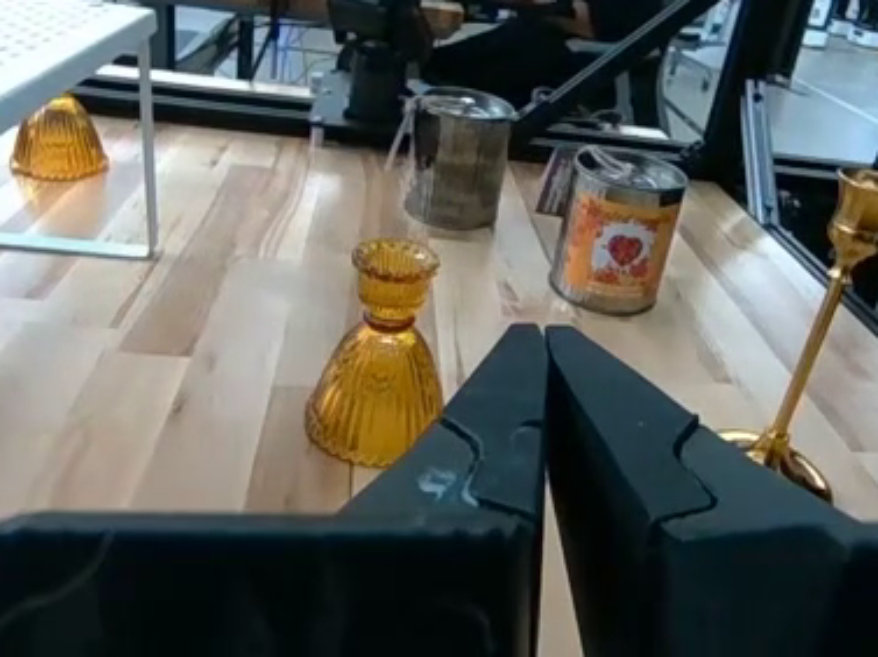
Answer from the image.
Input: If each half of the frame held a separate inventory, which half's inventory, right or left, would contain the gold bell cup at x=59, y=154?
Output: left
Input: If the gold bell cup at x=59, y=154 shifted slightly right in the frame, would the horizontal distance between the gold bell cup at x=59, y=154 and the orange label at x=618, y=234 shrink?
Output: yes
